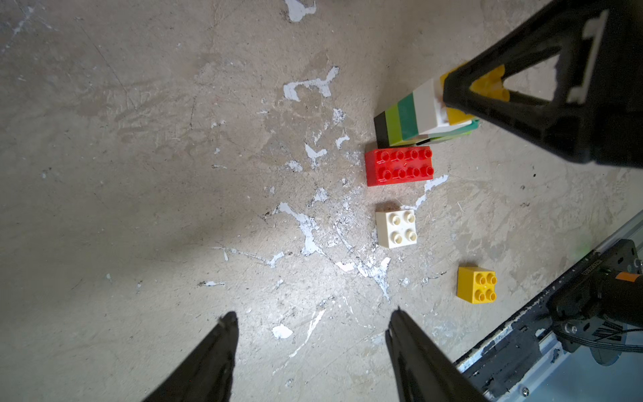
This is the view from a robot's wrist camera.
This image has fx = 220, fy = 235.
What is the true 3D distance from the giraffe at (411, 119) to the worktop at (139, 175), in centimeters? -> 21.2
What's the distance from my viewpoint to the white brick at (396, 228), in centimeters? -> 21.2
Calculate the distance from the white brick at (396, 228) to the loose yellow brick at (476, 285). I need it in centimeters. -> 11.6
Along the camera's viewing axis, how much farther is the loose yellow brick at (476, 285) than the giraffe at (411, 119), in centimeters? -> 6.0
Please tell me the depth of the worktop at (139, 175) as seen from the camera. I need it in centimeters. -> 16.9
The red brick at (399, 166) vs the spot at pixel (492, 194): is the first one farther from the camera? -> No.
